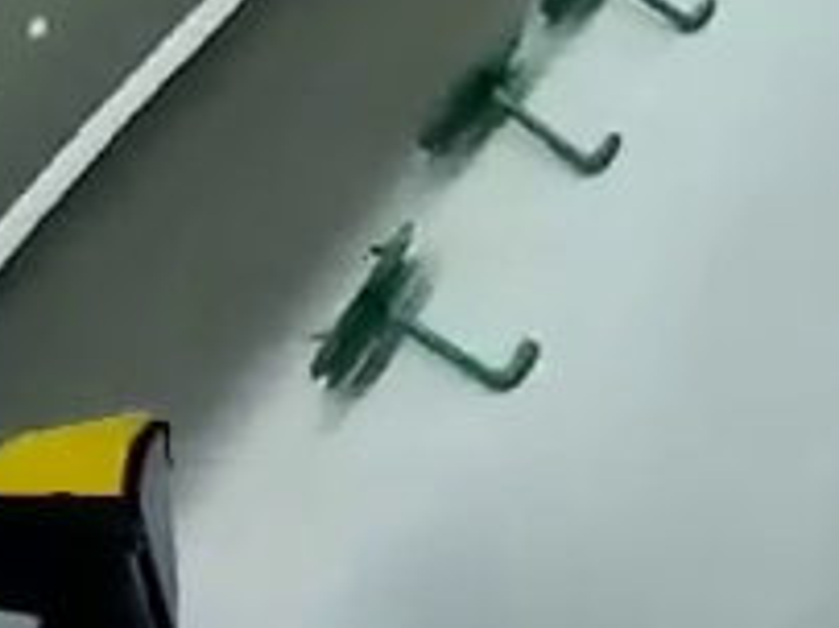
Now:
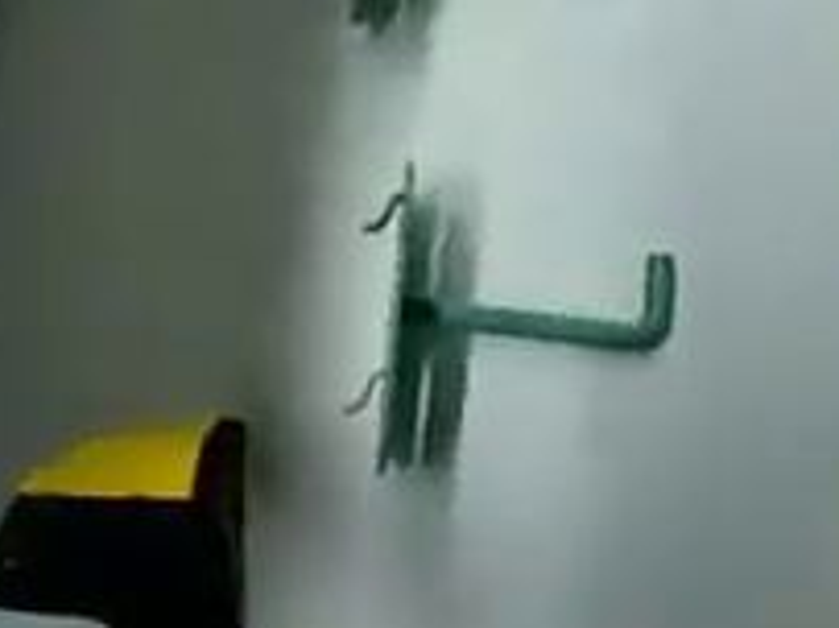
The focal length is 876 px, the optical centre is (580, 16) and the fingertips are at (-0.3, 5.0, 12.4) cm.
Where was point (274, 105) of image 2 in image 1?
[354, 173]
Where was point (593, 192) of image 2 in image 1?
[516, 296]
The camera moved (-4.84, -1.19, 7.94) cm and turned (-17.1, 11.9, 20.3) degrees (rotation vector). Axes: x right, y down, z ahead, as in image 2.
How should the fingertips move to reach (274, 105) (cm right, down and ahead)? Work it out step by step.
Same point in image 1: (354, 173)
Lens distortion: too large to triangulate
Depth by eye ≈ 14.0 cm
Right of the camera ≈ -5.1 cm
Down from the camera ≈ 1.5 cm
From the fingertips = (right, down, depth) − fingertips = (-5.1, 1.5, 14.0) − (-0.3, 5.0, 12.4) = (-4.8, -3.5, 1.6) cm
Is that point where the fingertips would close? no
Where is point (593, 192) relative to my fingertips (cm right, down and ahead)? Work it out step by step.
Same point in image 1: (516, 296)
Lens distortion: small
Corrected for the turn = (516, 296) rotated by (17.1, -11.9, -20.3) degrees = (393, 70)
Parallax in x = 393 − 593 = -200 px
Pixels from centre = 393 − 580 = -187 px
Depth = (focal length × move right − pixels from centre × move ahead) ÷ parallax = (876 × (-4.84) − (-187) × 7.94) ÷ (-200) = (-4239.84 − (-1484.78)) ÷ (-200) = -2755.06 ÷ (-200) = 13.8 cm
Right of the camera = (x − centre x) × depth ÷ focal length = (593 − 580) × 13.8 ÷ 876 = 0.2 cm
Down from the camera = (y − centre y) × depth ÷ focal length = (192 − 16) × 13.8 ÷ 876 = 2.8 cm
From the fingertips = (right, down, depth) − fingertips = (0.2, 2.8, 13.8) − (-0.3, 5.0, 12.4) = (0.5, -2.2, 1.4) cm
Is that point where the fingertips would close? no
